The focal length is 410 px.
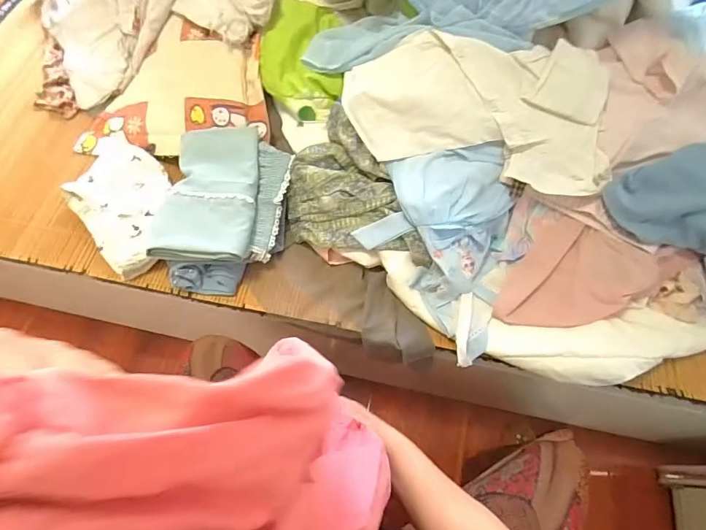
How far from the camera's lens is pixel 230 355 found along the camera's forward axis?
0.589 metres

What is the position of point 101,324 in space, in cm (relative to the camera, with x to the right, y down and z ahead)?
(-67.9, 16.0, 111.2)

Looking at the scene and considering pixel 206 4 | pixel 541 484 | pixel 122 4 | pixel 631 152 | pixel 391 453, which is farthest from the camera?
pixel 122 4

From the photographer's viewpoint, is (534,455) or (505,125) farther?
(505,125)

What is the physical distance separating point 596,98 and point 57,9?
3.831ft

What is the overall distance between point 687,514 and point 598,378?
0.509 m

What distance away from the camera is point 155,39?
31.94 inches

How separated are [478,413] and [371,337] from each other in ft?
1.584

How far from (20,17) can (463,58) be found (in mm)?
1052

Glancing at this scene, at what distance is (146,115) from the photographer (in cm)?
80.9

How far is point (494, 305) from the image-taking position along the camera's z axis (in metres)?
0.671

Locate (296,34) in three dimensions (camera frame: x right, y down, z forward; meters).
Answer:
(-0.098, -0.397, 0.712)

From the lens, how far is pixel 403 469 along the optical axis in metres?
0.441

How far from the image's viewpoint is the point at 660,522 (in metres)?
0.906

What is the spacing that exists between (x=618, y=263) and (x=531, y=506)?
0.382 meters

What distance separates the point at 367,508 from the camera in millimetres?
253

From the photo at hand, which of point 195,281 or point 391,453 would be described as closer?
point 391,453

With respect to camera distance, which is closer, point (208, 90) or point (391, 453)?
point (391, 453)

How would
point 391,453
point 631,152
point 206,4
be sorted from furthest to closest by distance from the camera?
point 206,4, point 631,152, point 391,453

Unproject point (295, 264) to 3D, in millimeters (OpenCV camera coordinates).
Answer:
(-103, -1, 733)

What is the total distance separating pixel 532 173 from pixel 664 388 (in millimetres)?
403

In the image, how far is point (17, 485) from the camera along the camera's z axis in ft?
0.197

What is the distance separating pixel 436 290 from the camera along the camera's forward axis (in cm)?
67.5
